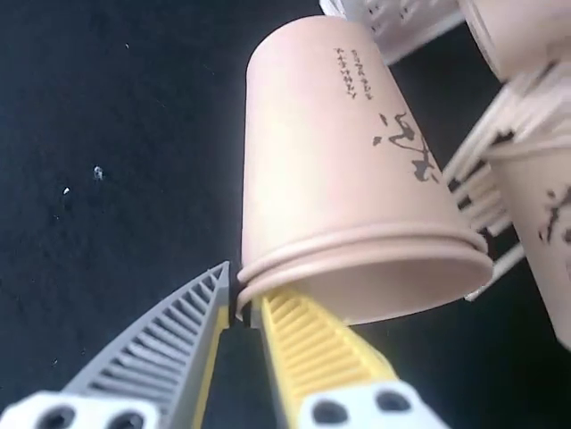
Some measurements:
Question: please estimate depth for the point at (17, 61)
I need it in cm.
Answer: 35.5 centimetres

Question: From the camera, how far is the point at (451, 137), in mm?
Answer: 216 millimetres

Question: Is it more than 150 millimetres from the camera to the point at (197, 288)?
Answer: no

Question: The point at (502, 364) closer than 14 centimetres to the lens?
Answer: no

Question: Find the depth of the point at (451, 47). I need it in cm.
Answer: 22.4 centimetres

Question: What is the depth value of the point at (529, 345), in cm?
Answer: 19.2 centimetres

